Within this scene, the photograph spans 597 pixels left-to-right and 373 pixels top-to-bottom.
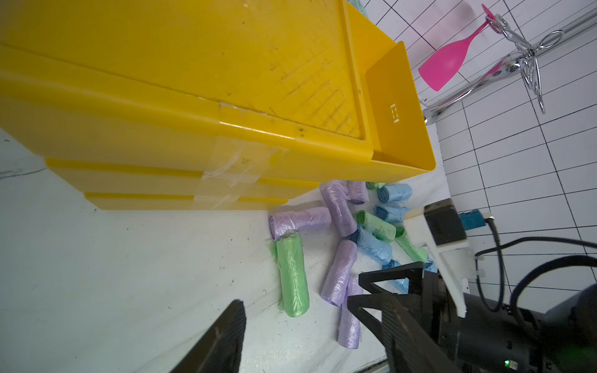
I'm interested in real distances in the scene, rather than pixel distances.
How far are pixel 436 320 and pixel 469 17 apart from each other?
0.707m

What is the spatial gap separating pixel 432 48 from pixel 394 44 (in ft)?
1.482

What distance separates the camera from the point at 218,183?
0.187 metres

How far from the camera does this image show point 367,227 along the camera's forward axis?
42.9 centimetres

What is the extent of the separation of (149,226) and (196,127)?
218 mm

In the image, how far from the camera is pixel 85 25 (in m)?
0.085

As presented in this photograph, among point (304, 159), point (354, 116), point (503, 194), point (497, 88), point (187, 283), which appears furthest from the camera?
point (497, 88)

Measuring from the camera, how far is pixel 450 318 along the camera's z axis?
0.585 feet

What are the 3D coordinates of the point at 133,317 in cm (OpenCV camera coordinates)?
(-19.3, 13.4, 23.0)

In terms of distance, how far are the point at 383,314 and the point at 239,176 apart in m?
0.136

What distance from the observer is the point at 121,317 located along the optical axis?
22.5cm

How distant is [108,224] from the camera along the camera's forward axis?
0.772ft

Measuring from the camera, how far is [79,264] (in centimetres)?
21.7

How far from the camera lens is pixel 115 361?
21.6cm

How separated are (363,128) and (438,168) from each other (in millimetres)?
709

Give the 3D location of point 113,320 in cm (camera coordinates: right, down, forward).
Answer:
(-20.7, 13.2, 22.1)

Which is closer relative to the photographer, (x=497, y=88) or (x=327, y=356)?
(x=327, y=356)

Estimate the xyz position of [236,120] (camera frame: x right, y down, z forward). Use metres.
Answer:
(-0.039, -0.034, 0.112)

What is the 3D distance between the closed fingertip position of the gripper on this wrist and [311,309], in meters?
0.294

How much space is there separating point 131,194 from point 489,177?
92.8cm

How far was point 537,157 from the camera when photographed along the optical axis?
24.19 inches

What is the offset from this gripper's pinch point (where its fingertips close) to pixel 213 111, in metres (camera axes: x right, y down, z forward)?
(-0.048, -0.087, 0.011)

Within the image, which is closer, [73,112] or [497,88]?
[73,112]

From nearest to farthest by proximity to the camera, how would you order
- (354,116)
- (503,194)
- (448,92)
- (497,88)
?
(354,116)
(503,194)
(497,88)
(448,92)

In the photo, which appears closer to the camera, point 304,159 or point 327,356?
point 304,159

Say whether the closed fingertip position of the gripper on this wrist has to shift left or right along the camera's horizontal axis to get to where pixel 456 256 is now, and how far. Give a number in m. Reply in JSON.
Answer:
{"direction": "right", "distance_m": 0.132}

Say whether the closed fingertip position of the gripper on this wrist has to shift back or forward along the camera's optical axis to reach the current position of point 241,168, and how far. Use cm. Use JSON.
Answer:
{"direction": "forward", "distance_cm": 6.1}
